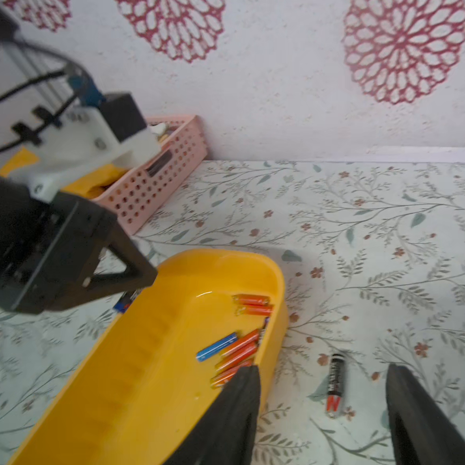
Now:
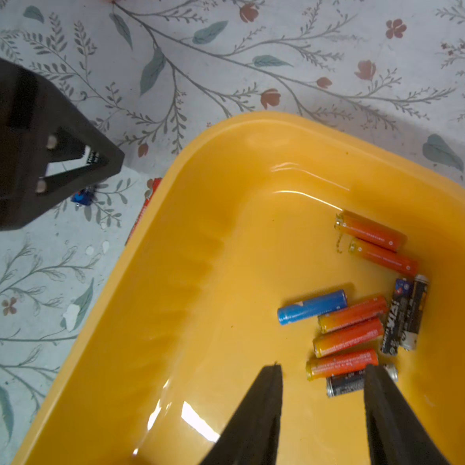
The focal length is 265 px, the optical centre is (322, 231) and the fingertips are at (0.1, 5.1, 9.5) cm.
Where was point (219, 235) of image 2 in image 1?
[170, 322]
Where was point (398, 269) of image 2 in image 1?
[266, 314]
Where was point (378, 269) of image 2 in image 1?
[256, 317]
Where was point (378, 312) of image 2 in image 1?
[254, 338]
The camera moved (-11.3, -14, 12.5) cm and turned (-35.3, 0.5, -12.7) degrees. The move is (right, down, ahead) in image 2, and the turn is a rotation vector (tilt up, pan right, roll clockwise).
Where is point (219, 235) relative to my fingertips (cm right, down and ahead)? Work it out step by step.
In image 1: (170, 322)
Lens distortion: small, but non-square pixels can throw off triangulation
Estimated depth ≈ 16.7 cm
Right of the camera = (x − centre x) × depth / focal length = (219 − 322) × 16.7 / 265 = -6.5 cm
Down from the camera = (y − centre y) × depth / focal length = (235 − 231) × 16.7 / 265 = 0.3 cm
From the fingertips = (right, down, depth) − fingertips = (-6.5, 0.3, 16.7) − (0.1, 5.1, 9.5) = (-6.6, -4.8, 7.2) cm
Between the fingers? no
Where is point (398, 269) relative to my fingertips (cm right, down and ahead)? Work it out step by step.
In image 1: (266, 314)
Lens distortion: small
With the camera's turn undone = (266, 314) rotated by (35.3, -0.5, 12.7) degrees = (264, 131)
Shift in y = 131 − 269 = -138 px
Pixels from centre = 131 − 231 = -100 px
Depth = (focal length × move down − pixels from centre × move ahead) / shift = (265 × (-14) − (-100) × 12.5) / (-138) = (-3710 − (-1250)) / (-138) = -2460 / (-138) = 17.8 cm
Right of the camera ≈ 5.1 cm
Down from the camera ≈ 2.4 cm
From the fingertips = (right, down, depth) − fingertips = (5.1, 2.4, 17.8) − (0.1, 5.1, 9.5) = (5.0, -2.7, 8.3) cm
Between the fingers? no
